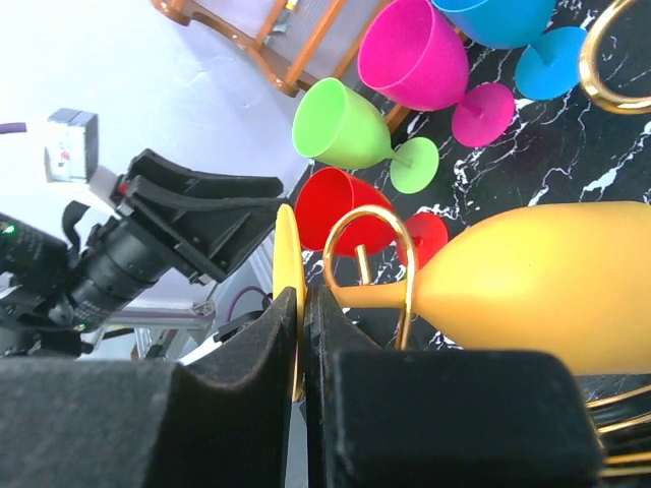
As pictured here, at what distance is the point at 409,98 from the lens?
357 mm

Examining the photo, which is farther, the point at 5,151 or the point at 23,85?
the point at 5,151

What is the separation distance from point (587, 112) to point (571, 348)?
318mm

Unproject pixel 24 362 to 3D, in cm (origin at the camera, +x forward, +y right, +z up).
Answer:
(3.4, -2.6, -1.0)

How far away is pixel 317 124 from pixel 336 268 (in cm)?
22.4

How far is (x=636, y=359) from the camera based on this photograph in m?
0.15

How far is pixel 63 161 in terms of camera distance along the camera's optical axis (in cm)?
26.2

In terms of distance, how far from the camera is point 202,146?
0.64m

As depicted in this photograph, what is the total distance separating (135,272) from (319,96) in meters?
0.26

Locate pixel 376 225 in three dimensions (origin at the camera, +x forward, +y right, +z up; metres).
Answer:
(0.385, 0.049, 0.022)

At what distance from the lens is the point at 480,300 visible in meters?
0.16

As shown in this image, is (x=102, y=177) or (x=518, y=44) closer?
(x=102, y=177)

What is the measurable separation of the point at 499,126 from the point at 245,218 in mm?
300

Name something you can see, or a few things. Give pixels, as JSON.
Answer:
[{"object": "yellow wine glass", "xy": [549, 280]}]

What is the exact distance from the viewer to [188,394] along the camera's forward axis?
0.136 feet

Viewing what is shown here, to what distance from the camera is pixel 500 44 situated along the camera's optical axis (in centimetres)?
33.4

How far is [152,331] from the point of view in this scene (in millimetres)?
1034

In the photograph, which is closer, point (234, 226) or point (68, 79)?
point (234, 226)
